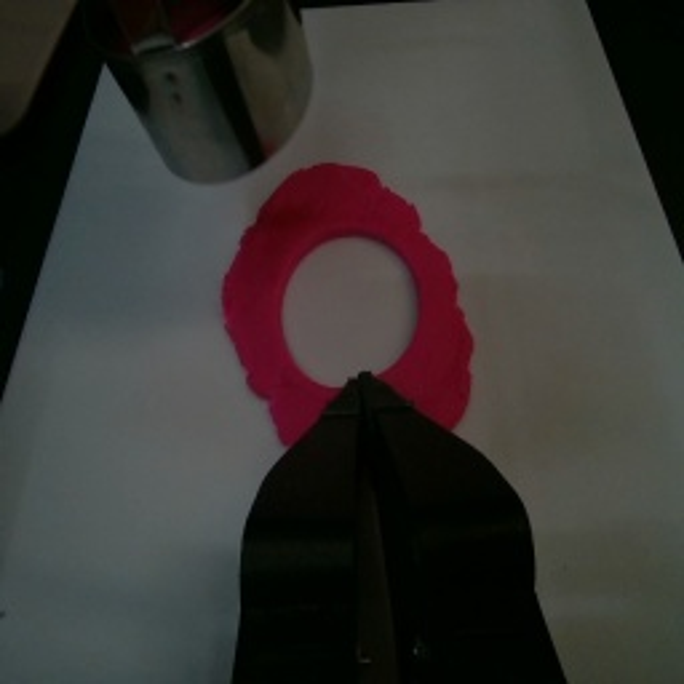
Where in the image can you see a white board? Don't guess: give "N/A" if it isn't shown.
(108, 508)
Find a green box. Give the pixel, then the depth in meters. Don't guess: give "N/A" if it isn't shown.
N/A
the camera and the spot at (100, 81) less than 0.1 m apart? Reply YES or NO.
NO
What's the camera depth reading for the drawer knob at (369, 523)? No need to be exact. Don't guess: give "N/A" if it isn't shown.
N/A
